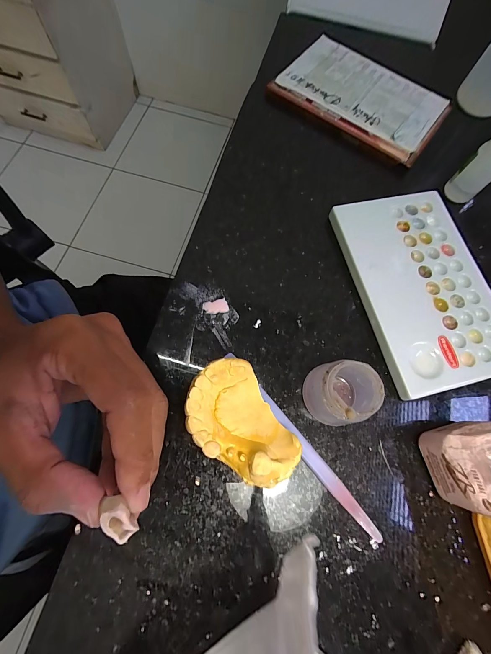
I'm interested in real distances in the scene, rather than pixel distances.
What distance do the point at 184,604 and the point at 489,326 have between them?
26.1 cm

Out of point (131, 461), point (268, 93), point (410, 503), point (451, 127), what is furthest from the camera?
point (451, 127)

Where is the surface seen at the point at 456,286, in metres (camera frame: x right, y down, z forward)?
(0.158, -0.030, 0.208)

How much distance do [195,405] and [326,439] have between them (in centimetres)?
9.0

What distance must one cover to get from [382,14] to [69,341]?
0.762 meters

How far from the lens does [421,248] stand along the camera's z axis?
0.217 meters

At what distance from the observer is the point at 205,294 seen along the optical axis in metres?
0.206

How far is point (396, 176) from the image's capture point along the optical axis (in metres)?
0.256

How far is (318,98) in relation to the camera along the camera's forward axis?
0.258 meters

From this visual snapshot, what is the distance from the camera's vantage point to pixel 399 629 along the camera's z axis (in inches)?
5.99

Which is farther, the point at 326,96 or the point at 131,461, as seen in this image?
the point at 326,96

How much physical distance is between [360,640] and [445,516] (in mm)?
82

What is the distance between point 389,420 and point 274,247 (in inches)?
5.88

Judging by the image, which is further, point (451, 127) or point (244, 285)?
point (451, 127)

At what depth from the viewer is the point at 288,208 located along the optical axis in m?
0.233

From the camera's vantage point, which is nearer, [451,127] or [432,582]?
[432,582]

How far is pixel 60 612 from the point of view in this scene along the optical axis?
14.6 centimetres

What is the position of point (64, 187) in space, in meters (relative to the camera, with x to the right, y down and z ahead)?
(-0.888, -0.683, 1.366)

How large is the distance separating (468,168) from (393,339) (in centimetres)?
15.8

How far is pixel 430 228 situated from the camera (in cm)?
22.2

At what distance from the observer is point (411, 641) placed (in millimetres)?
151

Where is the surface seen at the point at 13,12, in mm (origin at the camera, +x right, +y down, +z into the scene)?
(-698, -946, 837)

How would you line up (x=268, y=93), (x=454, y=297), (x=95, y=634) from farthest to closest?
(x=268, y=93), (x=454, y=297), (x=95, y=634)
